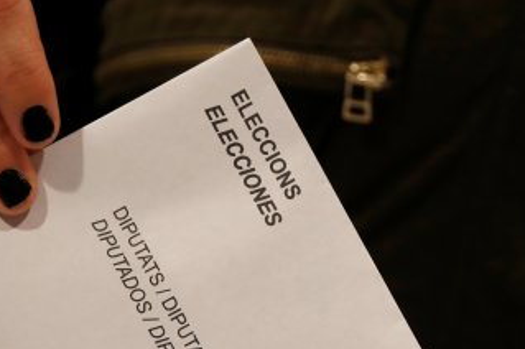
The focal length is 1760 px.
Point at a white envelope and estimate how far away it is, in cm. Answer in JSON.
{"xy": [214, 343], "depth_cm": 51.5}
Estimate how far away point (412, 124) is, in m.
0.702
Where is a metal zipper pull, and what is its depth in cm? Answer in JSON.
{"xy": [362, 89], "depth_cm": 69.3}
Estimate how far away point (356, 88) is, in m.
0.692
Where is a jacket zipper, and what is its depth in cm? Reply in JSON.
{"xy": [278, 63], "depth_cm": 69.3}
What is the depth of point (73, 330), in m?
0.516
